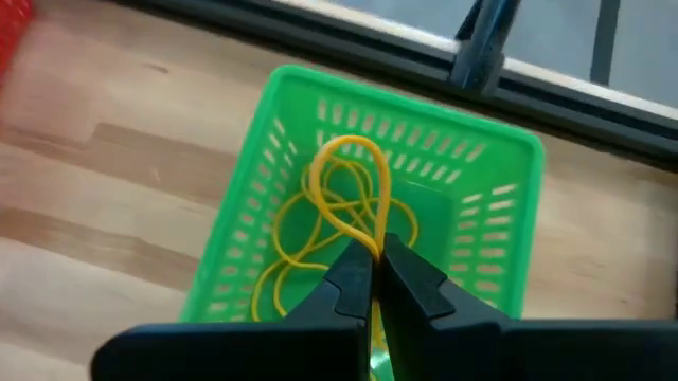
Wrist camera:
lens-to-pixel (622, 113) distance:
187 millimetres
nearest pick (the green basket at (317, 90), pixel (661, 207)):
the green basket at (317, 90)
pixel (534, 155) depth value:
135 millimetres
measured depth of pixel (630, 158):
197 millimetres
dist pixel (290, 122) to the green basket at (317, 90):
22 millimetres
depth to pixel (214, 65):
197 millimetres
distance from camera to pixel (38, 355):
158 millimetres
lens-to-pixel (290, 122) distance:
152 millimetres
